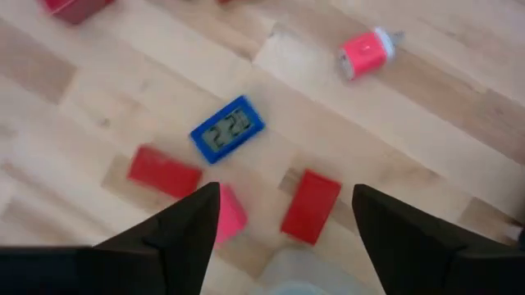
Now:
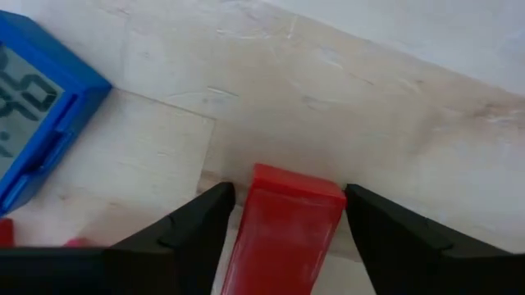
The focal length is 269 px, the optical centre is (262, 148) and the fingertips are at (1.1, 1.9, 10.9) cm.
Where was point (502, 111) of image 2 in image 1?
[419, 172]
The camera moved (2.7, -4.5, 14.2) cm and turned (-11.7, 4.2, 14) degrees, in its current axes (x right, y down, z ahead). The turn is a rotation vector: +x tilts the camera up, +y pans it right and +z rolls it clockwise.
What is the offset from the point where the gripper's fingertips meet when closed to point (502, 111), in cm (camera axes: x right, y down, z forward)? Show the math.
Match in image 1: (419, 172)
Lens distortion: small
With the camera's turn undone = (419, 172) rotated by (11.7, -4.2, -14) degrees = (391, 82)
Parallax in x = 391 − 502 = -111 px
Pixels from centre = 391 − 262 = 129 px
Depth = (focal length × move right − pixels from centre × move ahead) / parallax = (269 × 2.7 − 129 × 14.2) / (-111) = (726.3 − 1831.8) / (-111) = -1105.5 / (-111) = 10.0 cm
Right of the camera ≈ 9.1 cm
Down from the camera ≈ -1.4 cm
From the fingertips = (right, down, depth) − fingertips = (9.1, -1.4, 10.0) − (1.1, 1.9, 10.9) = (8.0, -3.3, -0.9) cm
Between the fingers? no
